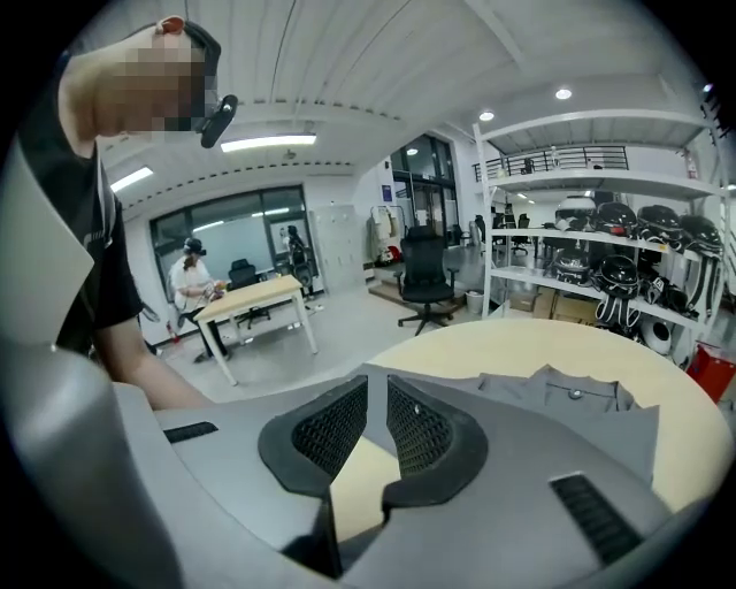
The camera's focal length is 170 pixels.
Say which is more distant from the camera: the surface at (342, 254) or the surface at (416, 308).
The surface at (342, 254).
Please give distance of the surface at (269, 234) from the surface at (247, 276). I need it in meters. Roughly is fine.
1.2 metres.
From the camera, how far is the surface at (228, 351) in meters? Roughly is fine.
1.9 metres.
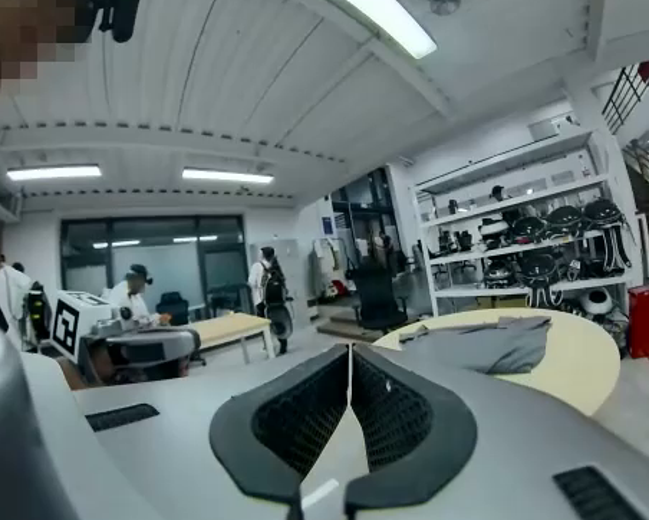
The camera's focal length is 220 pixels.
Say which is more distant from the camera: the surface at (481, 72) or the surface at (150, 262).
The surface at (150, 262).
Please give distance of the surface at (481, 72) from the surface at (336, 183). I need it in meters. Roughly is fine.
2.9 metres.
From the camera, how far is the surface at (336, 183) in meters? Roughly is fine.
3.9 metres.
